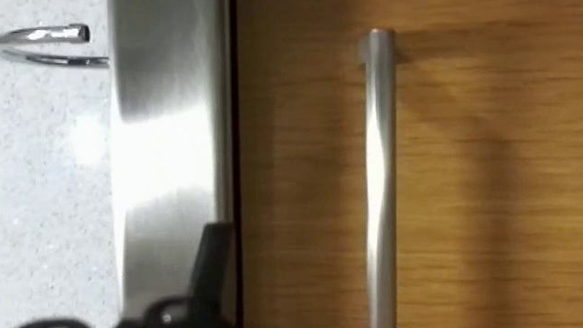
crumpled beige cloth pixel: Not in the image
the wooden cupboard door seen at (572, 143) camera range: 24.4 centimetres
